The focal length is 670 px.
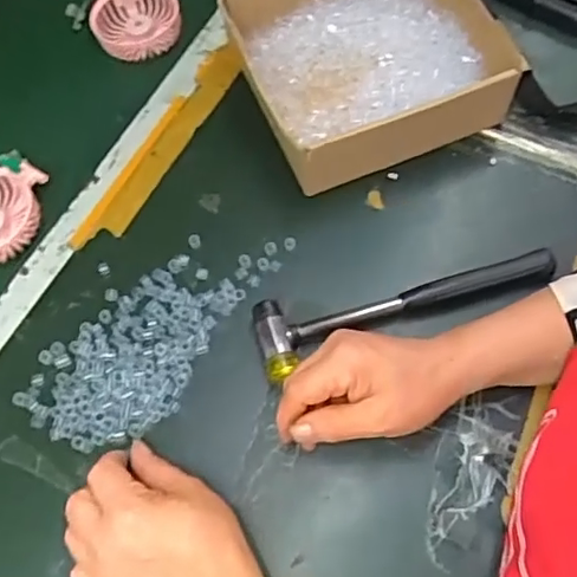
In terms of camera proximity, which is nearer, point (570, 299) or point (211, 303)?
point (570, 299)

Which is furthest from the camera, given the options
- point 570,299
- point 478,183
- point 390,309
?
point 478,183

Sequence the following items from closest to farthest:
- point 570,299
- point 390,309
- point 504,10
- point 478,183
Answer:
1. point 570,299
2. point 390,309
3. point 478,183
4. point 504,10

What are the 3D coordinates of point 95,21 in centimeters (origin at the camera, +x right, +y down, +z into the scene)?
(-19.9, -27.4, 67.9)

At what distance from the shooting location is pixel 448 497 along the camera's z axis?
1.524ft

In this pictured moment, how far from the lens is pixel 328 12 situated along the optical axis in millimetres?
617

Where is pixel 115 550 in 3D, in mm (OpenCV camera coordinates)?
(-103, 155, 411)

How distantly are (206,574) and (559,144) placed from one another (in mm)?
446

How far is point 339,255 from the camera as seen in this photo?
0.55m

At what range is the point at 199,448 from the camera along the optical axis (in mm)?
491

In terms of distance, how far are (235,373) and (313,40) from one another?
0.32 meters

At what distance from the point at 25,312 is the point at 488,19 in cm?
47.6

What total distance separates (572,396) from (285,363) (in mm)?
196

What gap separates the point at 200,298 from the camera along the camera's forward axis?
1.757 ft

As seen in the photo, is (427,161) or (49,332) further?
(427,161)

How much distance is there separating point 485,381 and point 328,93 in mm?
304

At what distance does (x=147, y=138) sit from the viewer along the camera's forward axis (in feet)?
1.99

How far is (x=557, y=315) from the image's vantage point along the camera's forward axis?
452mm

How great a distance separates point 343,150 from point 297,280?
111mm

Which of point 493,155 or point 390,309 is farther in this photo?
point 493,155

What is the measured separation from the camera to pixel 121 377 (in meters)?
0.51

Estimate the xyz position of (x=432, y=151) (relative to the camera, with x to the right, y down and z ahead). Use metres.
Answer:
(0.127, -0.121, 0.586)

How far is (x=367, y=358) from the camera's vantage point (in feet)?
1.43
